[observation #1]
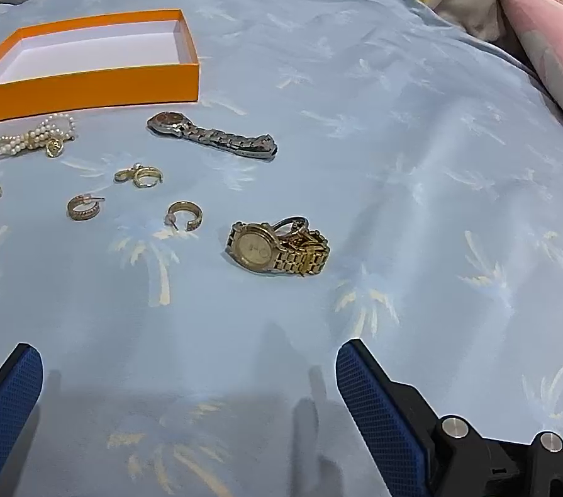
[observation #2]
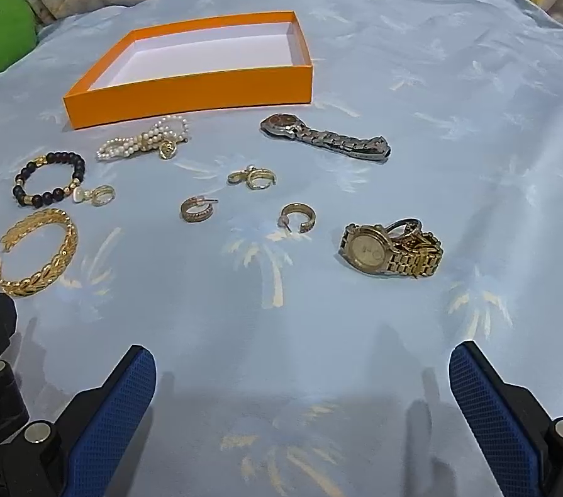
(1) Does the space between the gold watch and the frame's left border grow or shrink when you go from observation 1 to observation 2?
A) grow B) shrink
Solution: A
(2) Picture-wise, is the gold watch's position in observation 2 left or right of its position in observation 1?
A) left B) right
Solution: B
